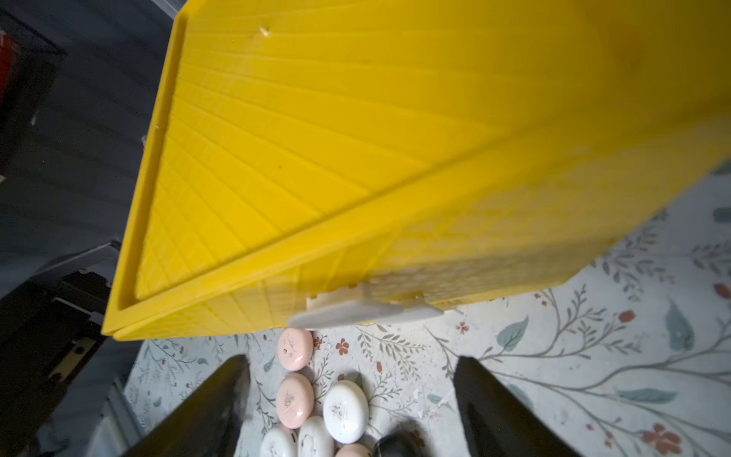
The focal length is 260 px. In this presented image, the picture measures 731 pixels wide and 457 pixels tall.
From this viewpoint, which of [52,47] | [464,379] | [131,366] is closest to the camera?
[464,379]

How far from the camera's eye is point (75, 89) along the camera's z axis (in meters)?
0.438

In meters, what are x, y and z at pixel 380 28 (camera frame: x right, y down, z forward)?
(0.007, -0.049, 0.069)

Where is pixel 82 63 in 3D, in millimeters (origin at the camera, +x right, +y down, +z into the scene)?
(-468, -258, 441)

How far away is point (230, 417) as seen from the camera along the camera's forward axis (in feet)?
0.270

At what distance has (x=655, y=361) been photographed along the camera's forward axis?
172mm

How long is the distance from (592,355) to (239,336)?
0.405 meters

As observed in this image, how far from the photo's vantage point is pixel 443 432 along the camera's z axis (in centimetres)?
22.3

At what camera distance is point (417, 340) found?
254 mm

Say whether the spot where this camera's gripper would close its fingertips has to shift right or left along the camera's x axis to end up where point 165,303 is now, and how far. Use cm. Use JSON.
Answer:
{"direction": "left", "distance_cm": 6.2}

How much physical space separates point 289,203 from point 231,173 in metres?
0.033

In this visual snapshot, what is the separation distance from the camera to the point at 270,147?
7.9cm

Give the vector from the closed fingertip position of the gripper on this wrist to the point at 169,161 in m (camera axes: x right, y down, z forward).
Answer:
(-0.089, -0.079, 0.029)

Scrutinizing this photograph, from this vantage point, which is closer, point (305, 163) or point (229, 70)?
point (305, 163)

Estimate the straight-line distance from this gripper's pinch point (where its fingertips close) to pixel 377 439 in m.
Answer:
0.212

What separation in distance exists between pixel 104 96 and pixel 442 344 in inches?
26.27

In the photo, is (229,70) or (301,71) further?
(229,70)

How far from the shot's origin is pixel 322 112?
0.071m

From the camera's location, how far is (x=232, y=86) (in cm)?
10.6

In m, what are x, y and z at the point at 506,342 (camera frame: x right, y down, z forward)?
(0.130, 0.094, 0.217)

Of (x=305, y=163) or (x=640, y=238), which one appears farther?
(x=640, y=238)

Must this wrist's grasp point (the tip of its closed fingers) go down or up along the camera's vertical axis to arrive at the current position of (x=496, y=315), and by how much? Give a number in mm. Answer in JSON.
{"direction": "down", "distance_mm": 25}

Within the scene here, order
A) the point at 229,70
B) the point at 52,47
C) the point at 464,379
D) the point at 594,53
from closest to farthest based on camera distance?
the point at 594,53
the point at 464,379
the point at 229,70
the point at 52,47

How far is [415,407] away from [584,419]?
0.409 ft

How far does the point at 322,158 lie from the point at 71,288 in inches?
9.75

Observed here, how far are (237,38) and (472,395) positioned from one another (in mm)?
163

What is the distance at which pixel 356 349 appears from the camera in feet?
0.936
